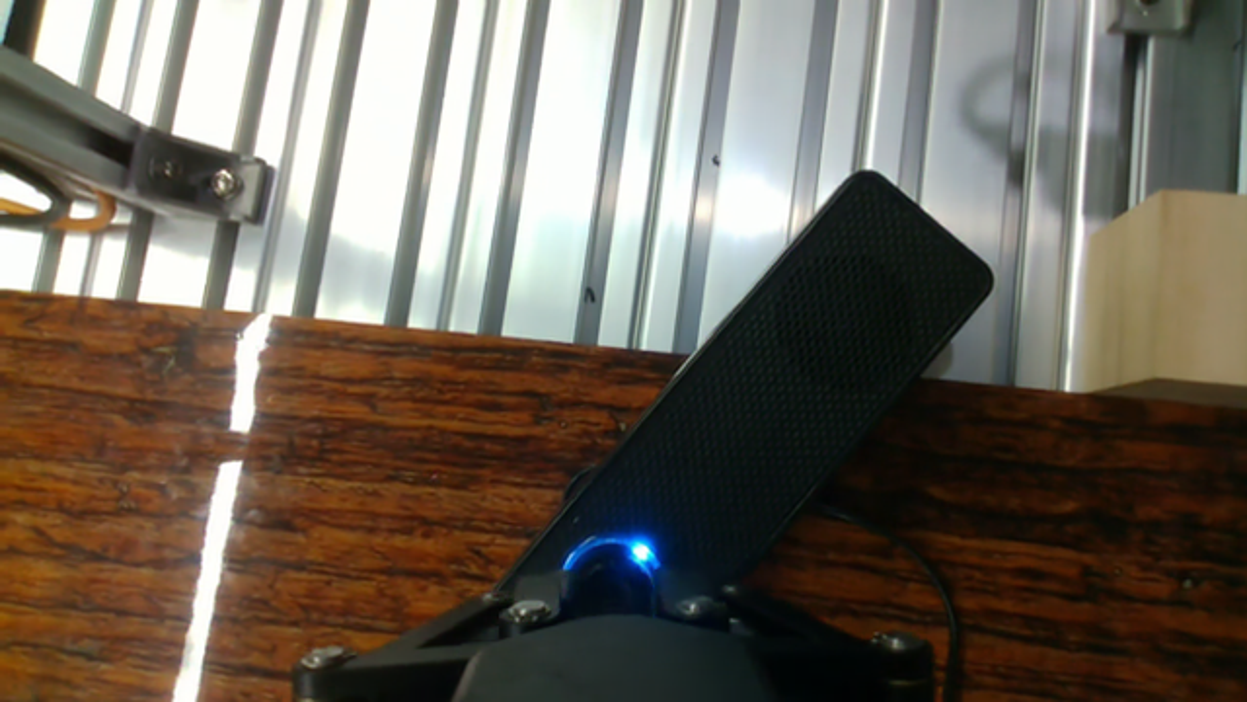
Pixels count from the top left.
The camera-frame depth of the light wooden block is 28 cm.
